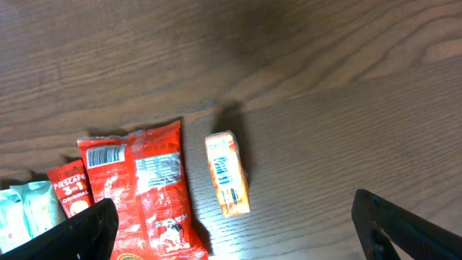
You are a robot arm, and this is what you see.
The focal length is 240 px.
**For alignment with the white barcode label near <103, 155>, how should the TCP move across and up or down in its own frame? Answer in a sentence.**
Shift 127 millimeters left and 51 millimeters down.

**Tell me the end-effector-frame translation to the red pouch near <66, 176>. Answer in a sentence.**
It's 169 millimeters left, 74 millimeters down and 126 millimeters forward in the gripper's frame.

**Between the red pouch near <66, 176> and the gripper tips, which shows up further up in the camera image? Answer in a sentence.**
In the camera image, the red pouch near <66, 176> appears further up.

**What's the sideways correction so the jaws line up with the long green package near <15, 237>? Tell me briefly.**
Approximately 222 millimeters left.

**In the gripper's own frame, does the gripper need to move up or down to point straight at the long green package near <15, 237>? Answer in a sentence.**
Move down.

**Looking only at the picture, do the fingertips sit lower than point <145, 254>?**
No.

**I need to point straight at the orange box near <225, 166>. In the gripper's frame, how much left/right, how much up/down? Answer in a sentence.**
Shift 4 millimeters left and 45 millimeters down.

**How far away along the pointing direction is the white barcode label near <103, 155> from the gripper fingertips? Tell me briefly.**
130 millimeters or so.

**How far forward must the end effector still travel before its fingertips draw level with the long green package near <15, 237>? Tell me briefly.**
About 100 millimeters, forward only.

